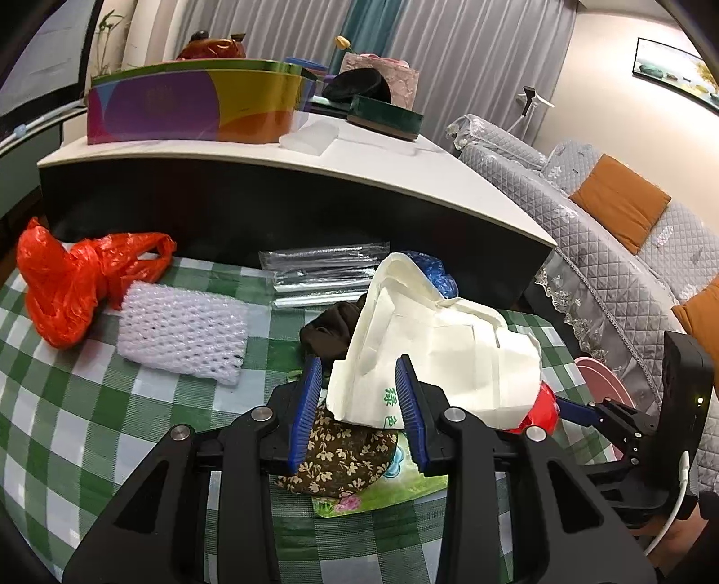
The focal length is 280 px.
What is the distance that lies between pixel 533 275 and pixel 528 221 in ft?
0.206

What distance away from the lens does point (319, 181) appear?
0.609 feet

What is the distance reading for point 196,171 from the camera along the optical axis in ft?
0.545

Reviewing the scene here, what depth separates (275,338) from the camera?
187 mm

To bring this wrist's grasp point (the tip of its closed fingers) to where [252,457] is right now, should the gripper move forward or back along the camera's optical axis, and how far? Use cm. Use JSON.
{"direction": "back", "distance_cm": 7.2}

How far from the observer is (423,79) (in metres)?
1.497

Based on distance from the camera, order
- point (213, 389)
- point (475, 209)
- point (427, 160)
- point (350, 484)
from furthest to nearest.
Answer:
point (427, 160) > point (475, 209) > point (213, 389) > point (350, 484)

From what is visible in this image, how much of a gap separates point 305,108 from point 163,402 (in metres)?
0.335

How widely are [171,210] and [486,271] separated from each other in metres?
0.296

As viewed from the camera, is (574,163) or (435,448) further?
(574,163)

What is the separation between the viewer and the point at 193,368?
139 mm

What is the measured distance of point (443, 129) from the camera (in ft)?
5.792

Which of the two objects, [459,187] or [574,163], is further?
[574,163]

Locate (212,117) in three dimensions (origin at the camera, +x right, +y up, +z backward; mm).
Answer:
(-120, 143, -169)

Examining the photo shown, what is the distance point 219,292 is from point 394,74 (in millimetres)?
688

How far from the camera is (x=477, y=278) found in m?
0.263

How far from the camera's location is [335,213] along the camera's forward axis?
8.02 inches

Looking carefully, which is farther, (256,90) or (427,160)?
(427,160)

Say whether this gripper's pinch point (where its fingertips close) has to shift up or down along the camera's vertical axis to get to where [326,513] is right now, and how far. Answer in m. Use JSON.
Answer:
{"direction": "down", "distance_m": 0.070}

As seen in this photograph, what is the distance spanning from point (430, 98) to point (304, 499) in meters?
2.194

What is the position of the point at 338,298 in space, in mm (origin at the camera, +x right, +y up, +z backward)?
(-18, -4, -222)

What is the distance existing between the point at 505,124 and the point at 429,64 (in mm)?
786

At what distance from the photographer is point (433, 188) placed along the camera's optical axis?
0.731 feet

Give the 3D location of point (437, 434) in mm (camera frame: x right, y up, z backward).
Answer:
(23, -42, -72)

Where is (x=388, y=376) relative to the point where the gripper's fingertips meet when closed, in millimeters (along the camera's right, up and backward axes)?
(15, -7, -4)

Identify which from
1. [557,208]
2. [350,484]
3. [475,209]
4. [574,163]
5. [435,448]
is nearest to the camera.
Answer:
[435,448]

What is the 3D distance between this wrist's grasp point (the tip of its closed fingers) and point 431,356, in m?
0.053
